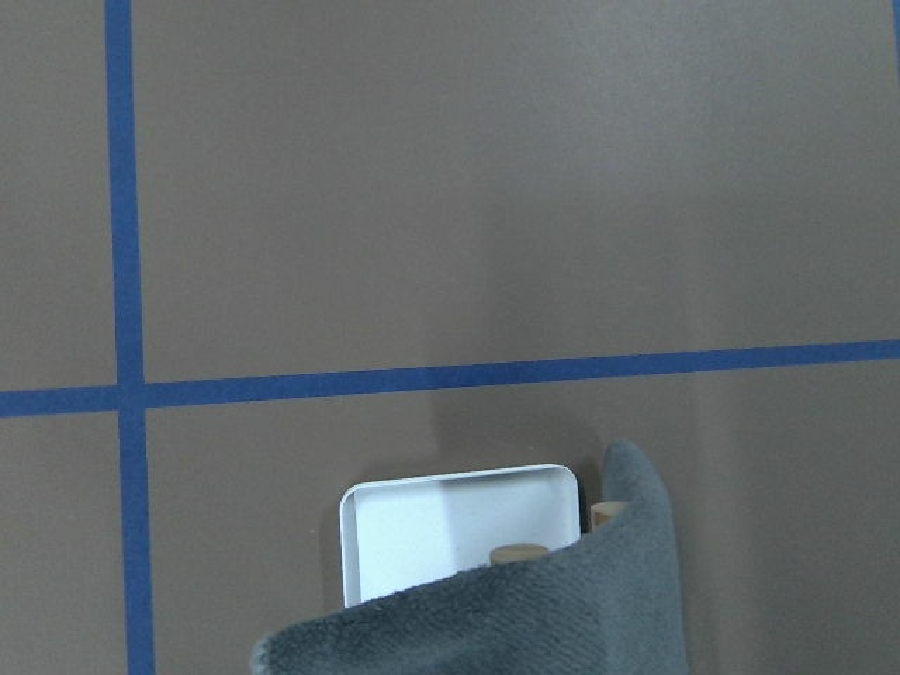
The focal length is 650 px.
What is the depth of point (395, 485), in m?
0.281
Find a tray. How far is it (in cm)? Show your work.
Location: (450, 529)
Edge pixels: (341, 549), (577, 483)
Span in the image = √((577 - 341)² + (549 - 483)²) = 245 px
Actual span ≈ 10.8 cm
Distance from the camera = focal length × actual span / span in the image = 650 × 10.8 / 245 = 28.7 cm
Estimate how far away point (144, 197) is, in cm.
26.5
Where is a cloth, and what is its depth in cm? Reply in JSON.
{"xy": [533, 619], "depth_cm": 16.6}
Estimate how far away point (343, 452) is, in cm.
27.8
